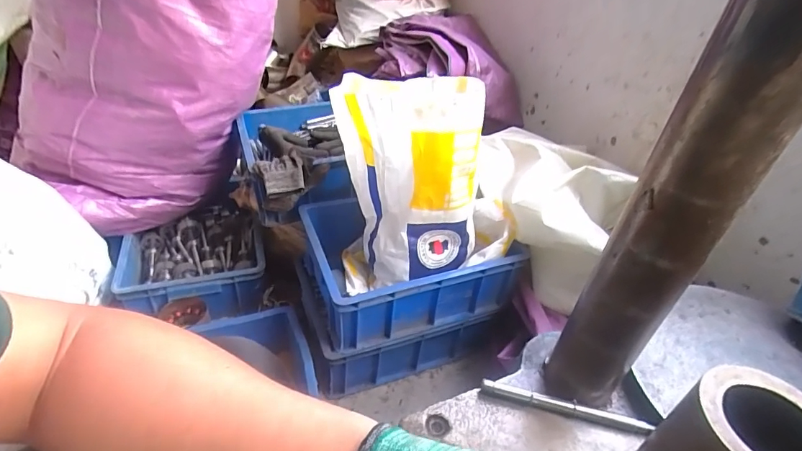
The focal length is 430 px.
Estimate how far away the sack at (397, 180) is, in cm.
79.6
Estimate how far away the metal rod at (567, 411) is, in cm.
40.8
